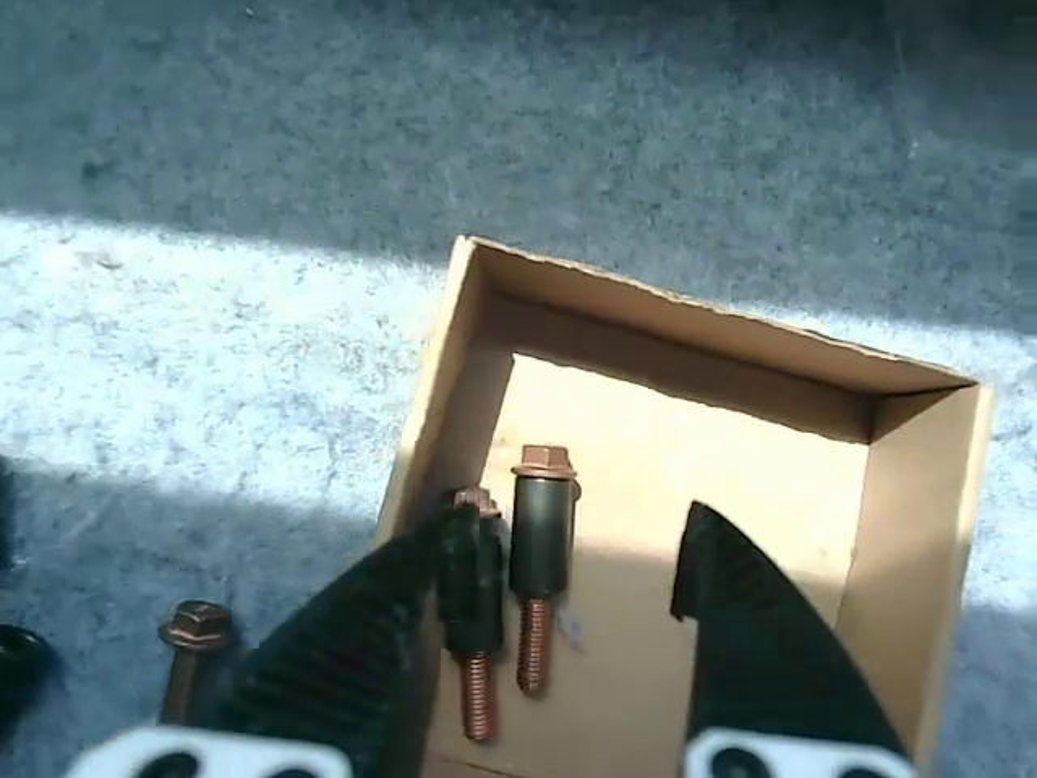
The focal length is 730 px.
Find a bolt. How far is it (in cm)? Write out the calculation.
Location: (545, 477)
Opposite edges: (538, 694), (546, 446)
Apparent size = √((546 - 538)² + (694 - 446)²) = 248 px
Physical size ≈ 7.5 cm
Depth = focal length · physical size / apparent size = 730 · 7.5 / 248 = 22.1 cm
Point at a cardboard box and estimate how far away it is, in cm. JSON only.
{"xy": [836, 449], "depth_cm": 24.5}
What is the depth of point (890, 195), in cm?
25.8
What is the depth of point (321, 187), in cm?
24.1
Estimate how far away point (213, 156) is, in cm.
23.9
